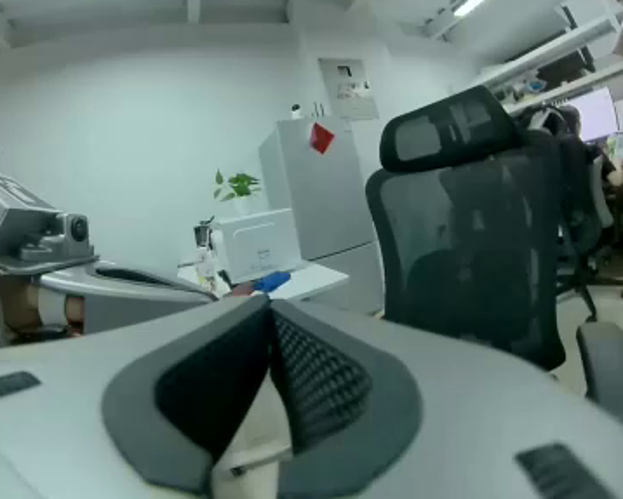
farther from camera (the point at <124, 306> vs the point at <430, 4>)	point at <430, 4>
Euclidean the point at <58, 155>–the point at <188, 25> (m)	1.48
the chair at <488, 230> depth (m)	0.58
